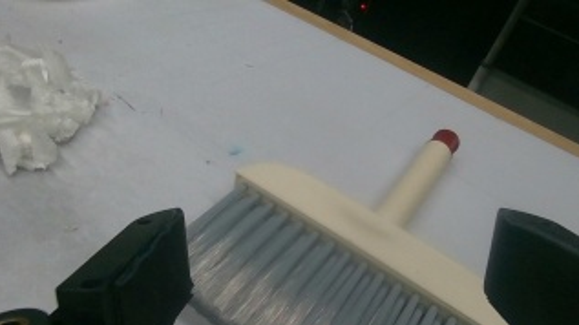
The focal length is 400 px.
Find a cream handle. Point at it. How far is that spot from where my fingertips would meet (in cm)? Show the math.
Where the fingertips would meet: pixel (337, 242), depth ≈ 11.2 cm
Cream handle: pixel (410, 190), depth ≈ 26.8 cm
Ahead = object depth − fingertip depth = 26.8 − 11.2 = 15.6 cm
Right of the fingertips ≈ 6.1 cm
Down from the fingertips ≈ -2.5 cm
Total distance = √(ahead² + right² + down²) = √(15.6² + 6.1² + (-2.5)²) = 16.9 cm
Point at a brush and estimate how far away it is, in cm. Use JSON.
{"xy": [357, 309], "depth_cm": 18.5}
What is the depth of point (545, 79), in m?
1.439
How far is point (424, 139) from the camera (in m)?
0.346
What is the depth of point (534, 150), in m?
0.385
